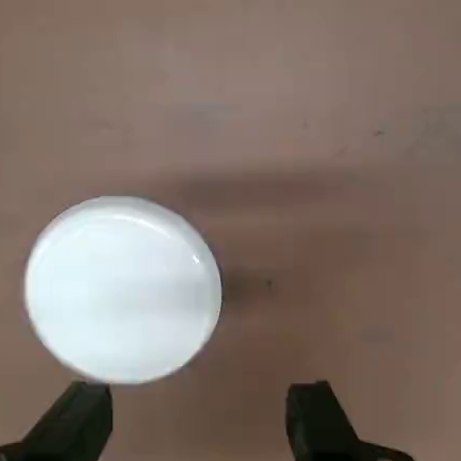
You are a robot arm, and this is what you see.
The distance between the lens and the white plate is 36.2 centimetres.
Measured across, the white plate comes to 17.7 centimetres.
